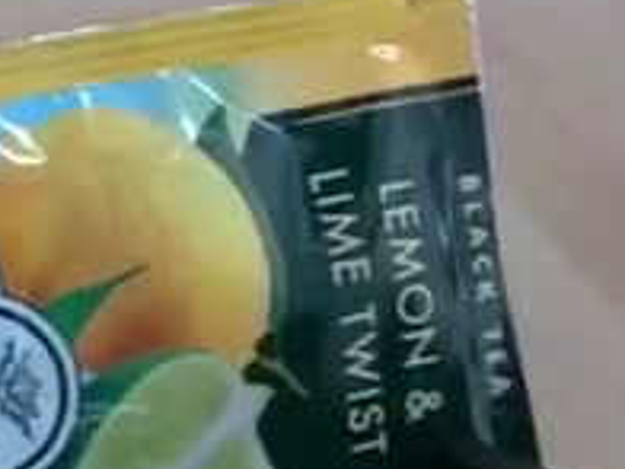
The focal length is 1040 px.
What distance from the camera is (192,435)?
92mm

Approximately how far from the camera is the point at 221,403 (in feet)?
0.304

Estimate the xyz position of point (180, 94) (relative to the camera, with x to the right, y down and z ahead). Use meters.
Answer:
(-0.011, -0.012, 0.089)

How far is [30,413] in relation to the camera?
0.087 m

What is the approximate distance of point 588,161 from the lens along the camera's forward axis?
10.3cm

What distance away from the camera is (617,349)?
0.342 feet

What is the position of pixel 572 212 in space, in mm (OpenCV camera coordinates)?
(22, -2, 103)

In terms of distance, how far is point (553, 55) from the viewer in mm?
102

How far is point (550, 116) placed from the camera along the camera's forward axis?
10.2 centimetres

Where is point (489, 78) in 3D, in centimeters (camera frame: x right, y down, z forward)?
(1.5, -1.4, 10.0)

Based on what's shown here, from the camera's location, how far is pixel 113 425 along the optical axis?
0.294 feet

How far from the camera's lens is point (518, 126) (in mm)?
101
